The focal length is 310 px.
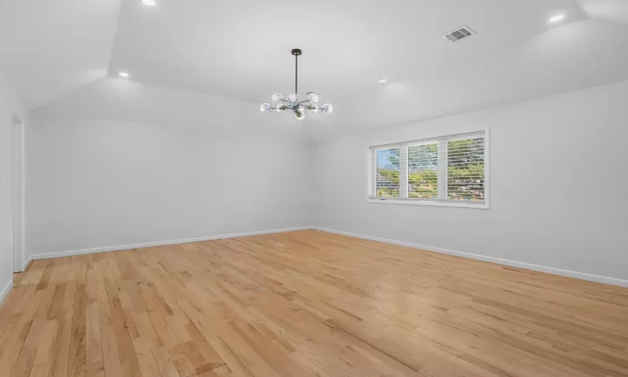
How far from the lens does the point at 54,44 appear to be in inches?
121

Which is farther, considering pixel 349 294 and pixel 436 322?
pixel 349 294

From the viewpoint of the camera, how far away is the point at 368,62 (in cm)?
428

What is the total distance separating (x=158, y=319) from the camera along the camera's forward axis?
8.82ft

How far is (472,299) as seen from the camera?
3204mm

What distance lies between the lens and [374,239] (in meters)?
6.71

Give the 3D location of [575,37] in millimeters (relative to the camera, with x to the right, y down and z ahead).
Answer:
(2793, -1618, 3331)

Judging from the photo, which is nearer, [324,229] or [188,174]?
[188,174]

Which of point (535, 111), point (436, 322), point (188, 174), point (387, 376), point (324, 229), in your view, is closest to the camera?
point (387, 376)

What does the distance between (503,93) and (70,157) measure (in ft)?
22.8

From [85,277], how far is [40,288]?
0.48m

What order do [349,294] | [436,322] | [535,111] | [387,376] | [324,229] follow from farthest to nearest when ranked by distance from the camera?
[324,229] > [535,111] > [349,294] > [436,322] > [387,376]

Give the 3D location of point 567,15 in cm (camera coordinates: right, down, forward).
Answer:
(251, -171, 309)

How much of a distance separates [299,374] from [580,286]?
3658mm

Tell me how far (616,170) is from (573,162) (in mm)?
417

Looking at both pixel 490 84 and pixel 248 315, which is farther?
pixel 490 84

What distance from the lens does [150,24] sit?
3.27 meters

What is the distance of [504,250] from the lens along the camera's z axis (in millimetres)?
4695

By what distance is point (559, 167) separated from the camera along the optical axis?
4158 millimetres

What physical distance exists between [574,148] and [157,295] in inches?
211

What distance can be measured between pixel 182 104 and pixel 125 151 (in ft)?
4.61

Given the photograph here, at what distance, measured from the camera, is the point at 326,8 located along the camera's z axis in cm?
299

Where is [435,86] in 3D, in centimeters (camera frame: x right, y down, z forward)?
(187, -158, 480)
